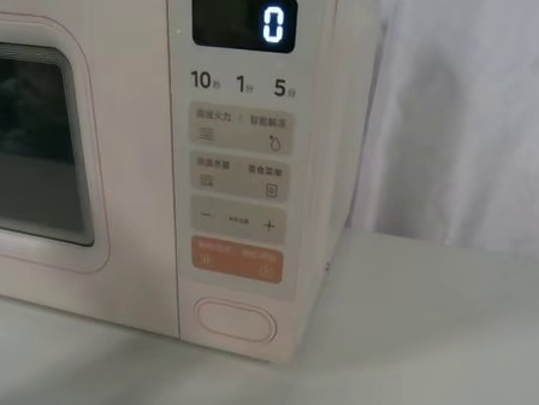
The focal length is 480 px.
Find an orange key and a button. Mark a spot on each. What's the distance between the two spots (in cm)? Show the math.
Orange key: at (237, 260), depth ≈ 29.2 cm
Button: at (234, 318), depth ≈ 31.5 cm
Gap in the image plane ≈ 3.8 cm
Depth gap = 31.5 − 29.2 = 2.3 cm
Total distance = √(gap in the image plane² + depth gap²) = √(3.8² + 2.3²) = 4.4 cm
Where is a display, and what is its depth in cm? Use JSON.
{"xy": [244, 22], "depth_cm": 22.6}
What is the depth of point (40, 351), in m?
0.338
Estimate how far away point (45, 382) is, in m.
0.313
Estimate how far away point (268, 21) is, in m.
0.223
